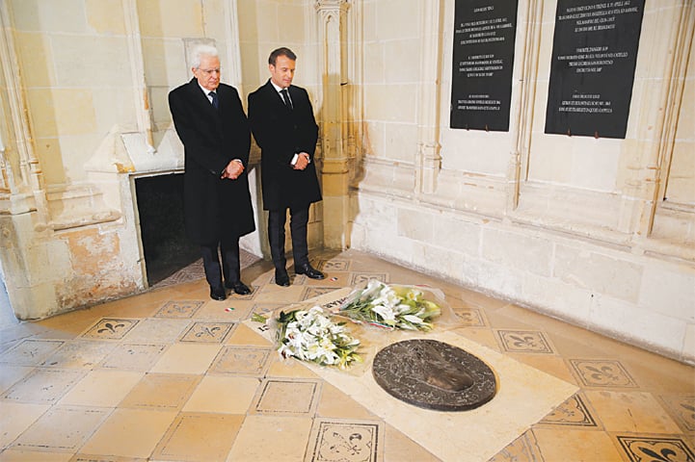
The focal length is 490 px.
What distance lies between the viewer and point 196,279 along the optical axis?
410cm

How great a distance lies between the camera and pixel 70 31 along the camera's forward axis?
3.27 metres

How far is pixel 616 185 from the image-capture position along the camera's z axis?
301 cm

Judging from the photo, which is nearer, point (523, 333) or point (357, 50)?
point (523, 333)

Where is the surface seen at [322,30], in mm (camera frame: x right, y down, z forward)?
(-217, -1743, 4293)

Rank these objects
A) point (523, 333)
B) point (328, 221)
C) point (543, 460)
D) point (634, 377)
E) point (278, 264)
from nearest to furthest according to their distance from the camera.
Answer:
point (543, 460) → point (634, 377) → point (523, 333) → point (278, 264) → point (328, 221)

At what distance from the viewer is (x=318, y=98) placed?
4516mm

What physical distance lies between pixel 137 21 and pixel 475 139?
2562 mm

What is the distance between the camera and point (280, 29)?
4.26 m

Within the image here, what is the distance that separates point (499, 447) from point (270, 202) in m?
2.35

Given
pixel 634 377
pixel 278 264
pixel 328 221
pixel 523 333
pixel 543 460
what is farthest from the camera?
pixel 328 221

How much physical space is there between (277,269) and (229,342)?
0.98 metres

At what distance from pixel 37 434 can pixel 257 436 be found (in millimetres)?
1017

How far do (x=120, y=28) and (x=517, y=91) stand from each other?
108 inches

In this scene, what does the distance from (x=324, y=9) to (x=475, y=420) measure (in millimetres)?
3489

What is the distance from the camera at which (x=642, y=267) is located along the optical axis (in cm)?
286

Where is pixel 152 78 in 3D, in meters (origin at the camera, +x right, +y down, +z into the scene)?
(-1.43, -1.12, 3.62)

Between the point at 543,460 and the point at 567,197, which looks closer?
the point at 543,460

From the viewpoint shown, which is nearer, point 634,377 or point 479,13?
point 634,377

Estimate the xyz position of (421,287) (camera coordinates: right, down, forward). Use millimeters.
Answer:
(533, 405, 3555)

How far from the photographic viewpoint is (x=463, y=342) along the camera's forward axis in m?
2.99

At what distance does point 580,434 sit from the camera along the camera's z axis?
2174 mm

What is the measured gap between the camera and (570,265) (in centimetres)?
319
